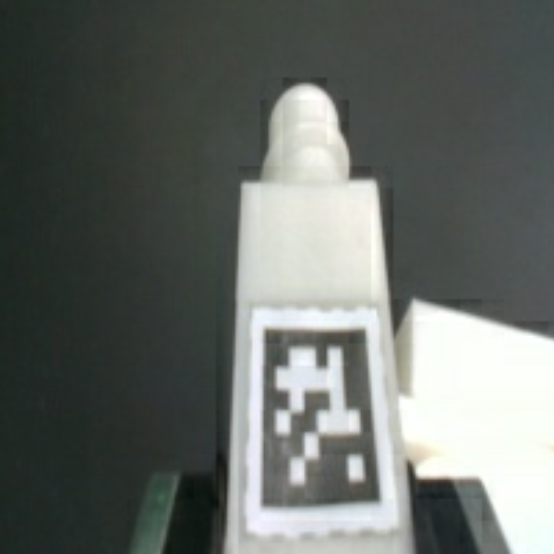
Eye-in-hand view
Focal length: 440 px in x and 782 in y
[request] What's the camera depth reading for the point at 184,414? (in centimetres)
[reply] 16.9 centimetres
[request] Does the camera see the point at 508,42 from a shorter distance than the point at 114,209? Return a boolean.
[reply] false
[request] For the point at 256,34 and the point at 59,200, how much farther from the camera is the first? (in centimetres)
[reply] 3.0 centimetres
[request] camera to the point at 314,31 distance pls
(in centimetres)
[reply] 22.4 centimetres
